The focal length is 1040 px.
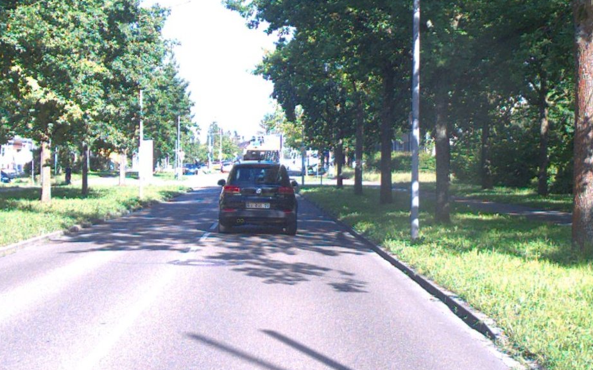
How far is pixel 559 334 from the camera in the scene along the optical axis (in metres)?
9.24

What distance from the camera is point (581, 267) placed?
14497 mm

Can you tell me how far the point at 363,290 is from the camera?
13.7 m

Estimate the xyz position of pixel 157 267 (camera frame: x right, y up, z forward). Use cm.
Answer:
(-221, -125, 1652)

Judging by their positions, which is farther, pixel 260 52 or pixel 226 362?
pixel 260 52

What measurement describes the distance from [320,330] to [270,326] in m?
0.52

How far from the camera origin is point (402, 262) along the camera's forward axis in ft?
56.0

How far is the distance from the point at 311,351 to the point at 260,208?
14172 mm

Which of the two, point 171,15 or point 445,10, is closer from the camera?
point 445,10

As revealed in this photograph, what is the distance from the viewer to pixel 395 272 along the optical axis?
1638cm

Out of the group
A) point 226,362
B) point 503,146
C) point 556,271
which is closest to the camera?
point 226,362

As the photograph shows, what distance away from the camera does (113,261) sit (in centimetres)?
1803

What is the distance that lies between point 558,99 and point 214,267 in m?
40.0

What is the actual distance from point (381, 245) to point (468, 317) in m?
9.62

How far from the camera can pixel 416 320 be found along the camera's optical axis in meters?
11.1

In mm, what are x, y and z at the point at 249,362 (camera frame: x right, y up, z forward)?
(-380, -1366, 8404)

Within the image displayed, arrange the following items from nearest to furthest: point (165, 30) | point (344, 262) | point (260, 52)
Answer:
1. point (344, 262)
2. point (165, 30)
3. point (260, 52)

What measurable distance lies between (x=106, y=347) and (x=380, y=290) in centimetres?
562

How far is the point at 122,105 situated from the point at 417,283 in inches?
1133

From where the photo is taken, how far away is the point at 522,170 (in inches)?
2590

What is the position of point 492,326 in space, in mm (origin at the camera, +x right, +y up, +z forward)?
(1914, -1316, 10138)

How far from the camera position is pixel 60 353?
343 inches

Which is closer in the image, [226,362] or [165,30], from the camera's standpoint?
[226,362]
